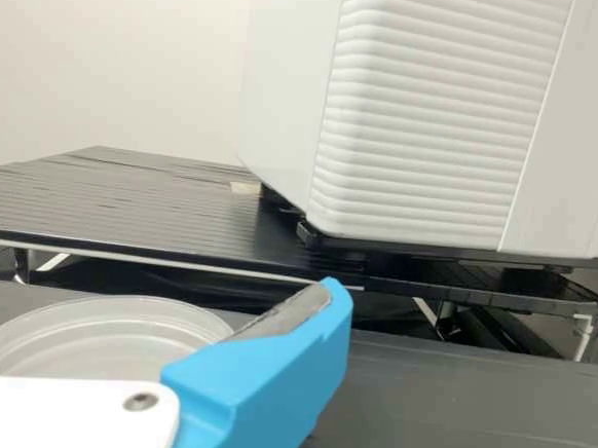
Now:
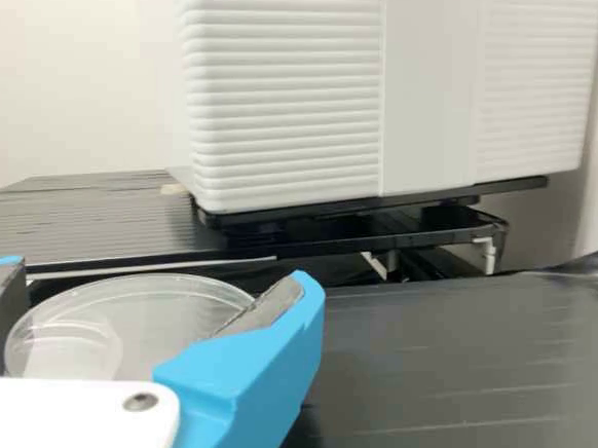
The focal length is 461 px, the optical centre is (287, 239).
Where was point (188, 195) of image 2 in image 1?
[259, 199]
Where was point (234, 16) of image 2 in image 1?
[405, 39]
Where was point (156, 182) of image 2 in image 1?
[227, 178]
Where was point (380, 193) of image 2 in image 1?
[499, 248]
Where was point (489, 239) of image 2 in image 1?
[589, 318]
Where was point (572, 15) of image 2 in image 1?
out of view
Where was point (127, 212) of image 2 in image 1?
[203, 204]
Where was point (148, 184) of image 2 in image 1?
[218, 178]
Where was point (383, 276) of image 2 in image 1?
[432, 321]
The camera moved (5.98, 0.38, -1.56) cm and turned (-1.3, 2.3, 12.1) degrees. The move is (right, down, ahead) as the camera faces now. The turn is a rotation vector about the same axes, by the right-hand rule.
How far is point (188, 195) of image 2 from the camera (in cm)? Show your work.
Same point in image 1: (259, 199)
Lens distortion: small
Corrected for the turn = (259, 199) rotated by (1.3, -2.3, -12.1) degrees = (232, 197)
Shift in x = 232 - 188 = 44 px
Pixels from centre = 232 - 287 = -55 px
Depth = (focal length × move right - pixels from centre × move ahead) / shift = (461 × 5.98 - (-55) × (-1.56)) / 44 = (2756.78 - 85.8) / 44 = 2670.98 / 44 = 60.7 cm
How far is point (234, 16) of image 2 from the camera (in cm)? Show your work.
Same point in image 1: (405, 39)
Lens distortion: small
Corrected for the turn = (405, 39) rotated by (1.3, -2.3, -12.1) degrees = (341, 10)
Shift in x = 341 - 234 = 107 px
Pixels from centre = 341 - 287 = 54 px
Depth = (focal length × move right - pixels from centre × move ahead) / shift = (461 × 5.98 - 54 × (-1.56)) / 107 = (2756.78 - (-84.24)) / 107 = 2841.02 / 107 = 26.6 cm
